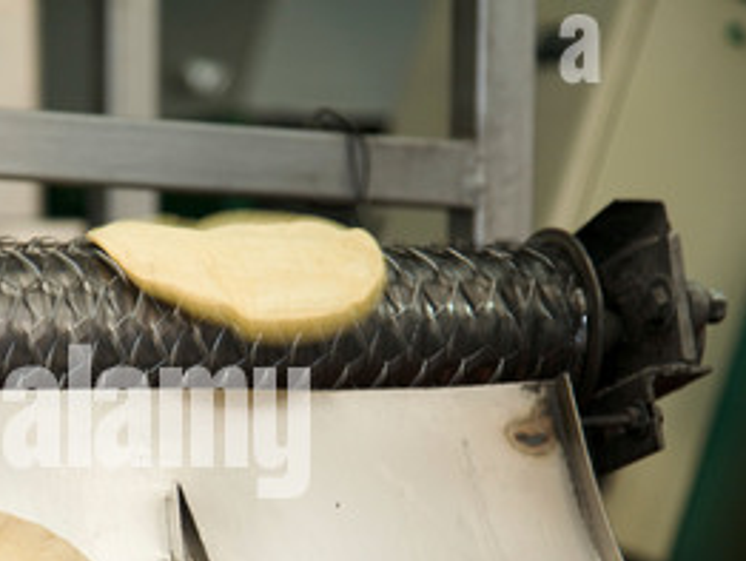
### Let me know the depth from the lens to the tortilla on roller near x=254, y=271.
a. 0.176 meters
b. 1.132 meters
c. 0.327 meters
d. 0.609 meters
b

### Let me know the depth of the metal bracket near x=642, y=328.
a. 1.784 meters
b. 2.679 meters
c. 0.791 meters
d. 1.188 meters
d

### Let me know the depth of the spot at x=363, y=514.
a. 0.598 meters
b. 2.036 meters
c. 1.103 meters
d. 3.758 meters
c

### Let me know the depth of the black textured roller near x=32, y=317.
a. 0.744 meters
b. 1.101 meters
b

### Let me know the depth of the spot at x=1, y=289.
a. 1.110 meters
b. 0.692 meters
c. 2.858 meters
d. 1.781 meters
a

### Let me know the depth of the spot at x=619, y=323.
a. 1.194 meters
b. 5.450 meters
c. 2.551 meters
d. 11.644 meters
a

